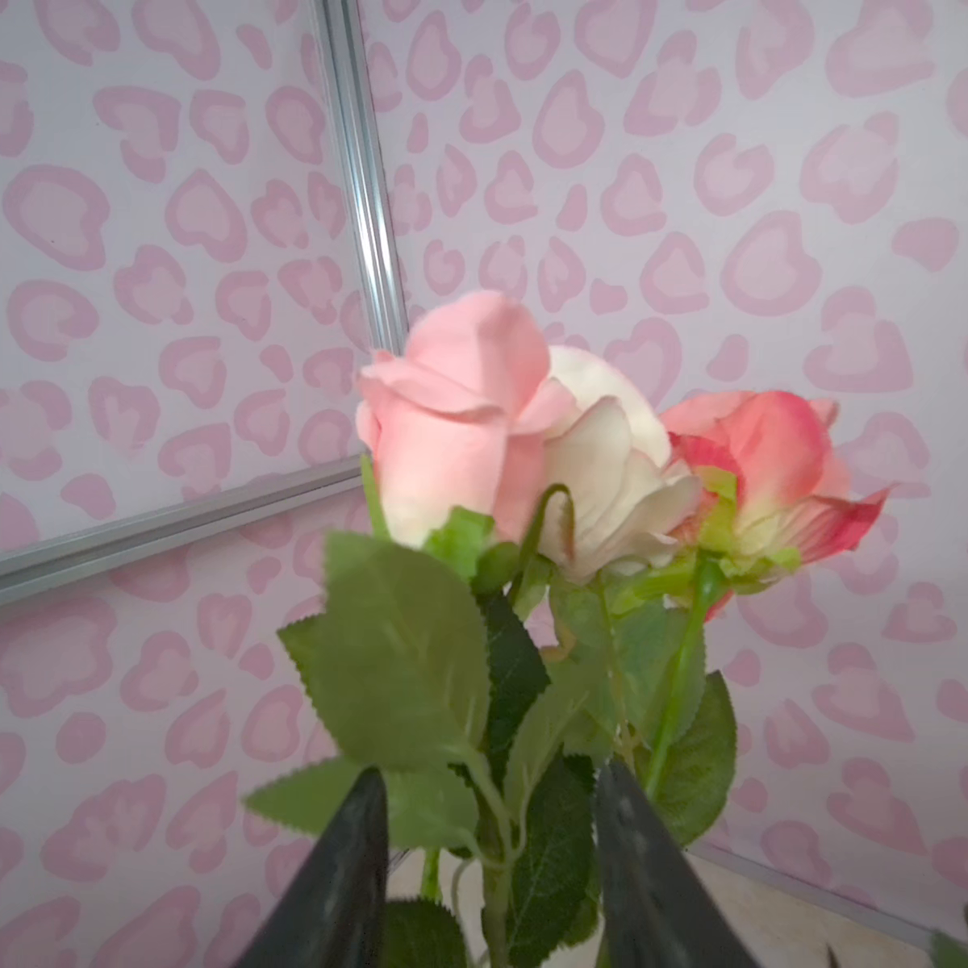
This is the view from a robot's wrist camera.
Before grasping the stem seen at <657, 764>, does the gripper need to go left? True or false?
False.

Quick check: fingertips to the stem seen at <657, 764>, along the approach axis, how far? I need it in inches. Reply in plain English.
The fingertips would draw even with the stem seen at <657, 764> after a forward move of 1.7 inches.

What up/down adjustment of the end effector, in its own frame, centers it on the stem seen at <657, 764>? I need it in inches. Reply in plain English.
The gripper's vertical error to the stem seen at <657, 764>, expressed in its own frame, is 1.9 inches down.

